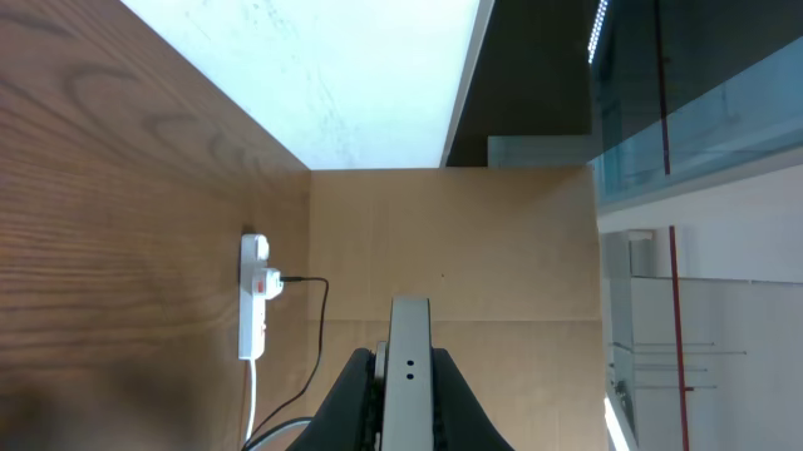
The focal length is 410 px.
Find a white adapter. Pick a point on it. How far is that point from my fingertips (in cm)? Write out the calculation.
Where the fingertips would meet: at (400, 370), depth ≈ 9.5 cm
White adapter: at (260, 283), depth ≈ 65.8 cm
Ahead = object depth - fingertip depth = 65.8 - 9.5 = 56.3 cm
Right of the fingertips ≈ -23.2 cm
Down from the fingertips ≈ 6.0 cm
Total distance = sqrt(ahead^2 + right^2 + down^2) = sqrt(56.3^2 + (-23.2)^2 + 6.0^2) = 61.2 cm
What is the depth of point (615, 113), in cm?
85.7
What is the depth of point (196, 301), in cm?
53.9
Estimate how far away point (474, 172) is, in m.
1.106
